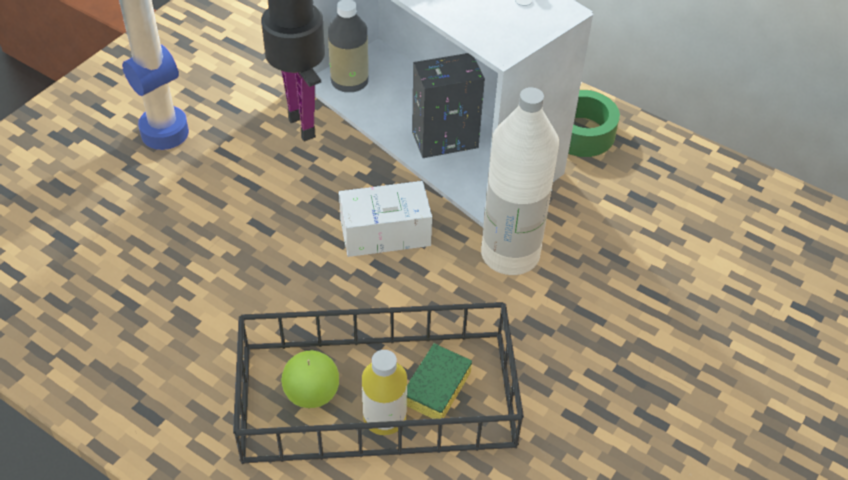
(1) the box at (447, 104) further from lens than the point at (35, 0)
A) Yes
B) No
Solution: B
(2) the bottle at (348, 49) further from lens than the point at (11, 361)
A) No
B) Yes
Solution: B
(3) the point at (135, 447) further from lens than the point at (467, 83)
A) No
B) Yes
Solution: A
